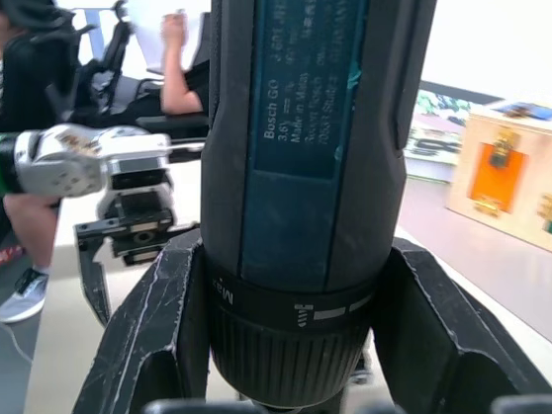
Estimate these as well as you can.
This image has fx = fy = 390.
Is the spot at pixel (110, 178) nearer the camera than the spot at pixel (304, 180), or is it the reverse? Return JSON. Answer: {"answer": "spot at pixel (304, 180)"}
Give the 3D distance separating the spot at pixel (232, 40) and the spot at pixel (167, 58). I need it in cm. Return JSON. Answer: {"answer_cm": 137.8}
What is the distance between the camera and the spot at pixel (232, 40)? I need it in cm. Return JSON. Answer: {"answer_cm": 5.8}
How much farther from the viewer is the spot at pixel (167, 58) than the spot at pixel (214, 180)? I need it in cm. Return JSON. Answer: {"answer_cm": 123.1}
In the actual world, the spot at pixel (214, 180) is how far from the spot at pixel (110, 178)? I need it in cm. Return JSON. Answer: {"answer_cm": 24.9}
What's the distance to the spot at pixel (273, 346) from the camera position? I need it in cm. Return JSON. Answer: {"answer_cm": 7.5}
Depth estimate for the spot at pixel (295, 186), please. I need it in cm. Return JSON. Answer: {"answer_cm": 6.2}
